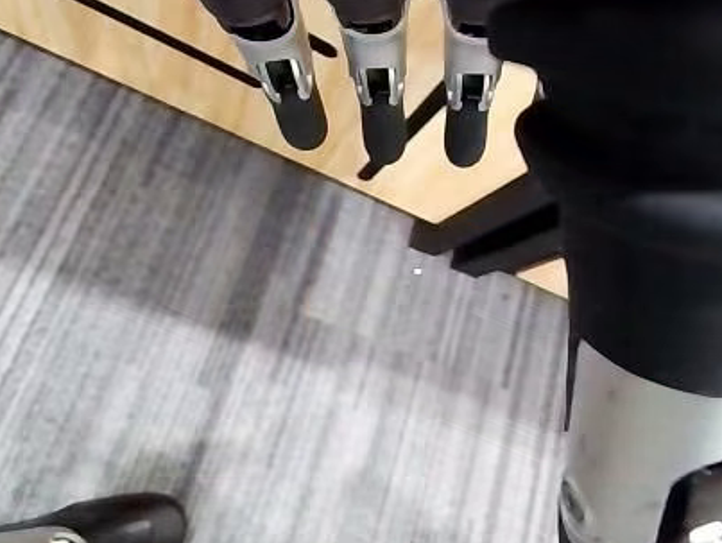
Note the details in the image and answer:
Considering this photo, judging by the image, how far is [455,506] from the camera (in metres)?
0.645

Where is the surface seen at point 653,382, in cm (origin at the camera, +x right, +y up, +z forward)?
(4.0, -1.5, 7.0)

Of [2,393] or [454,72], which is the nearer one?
[454,72]

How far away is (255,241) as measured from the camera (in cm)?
63.1

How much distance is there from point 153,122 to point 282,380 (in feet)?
1.017

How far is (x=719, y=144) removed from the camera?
0.051 m

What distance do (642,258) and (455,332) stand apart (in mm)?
630

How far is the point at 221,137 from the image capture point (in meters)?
0.642

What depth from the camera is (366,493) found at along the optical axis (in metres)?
0.617

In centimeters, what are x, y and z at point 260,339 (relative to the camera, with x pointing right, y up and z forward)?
(-10.8, -7.5, 61.3)

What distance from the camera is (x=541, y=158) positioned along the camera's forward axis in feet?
0.224

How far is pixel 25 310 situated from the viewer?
1.852ft

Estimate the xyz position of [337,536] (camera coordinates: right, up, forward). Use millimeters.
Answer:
(-25, -295, 601)

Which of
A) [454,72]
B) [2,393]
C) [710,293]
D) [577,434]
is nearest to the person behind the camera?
[710,293]

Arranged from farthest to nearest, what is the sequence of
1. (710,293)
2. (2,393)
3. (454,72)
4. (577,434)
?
(2,393) > (454,72) > (577,434) > (710,293)

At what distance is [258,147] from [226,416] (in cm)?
30.0

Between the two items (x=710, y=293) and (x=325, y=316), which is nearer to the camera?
(x=710, y=293)

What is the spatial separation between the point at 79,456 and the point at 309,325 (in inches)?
9.71

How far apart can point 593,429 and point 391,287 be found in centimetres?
58.5

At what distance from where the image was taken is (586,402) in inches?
3.25

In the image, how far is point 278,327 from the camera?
0.621 m

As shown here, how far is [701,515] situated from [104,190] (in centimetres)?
62.2

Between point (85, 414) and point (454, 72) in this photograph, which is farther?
point (85, 414)
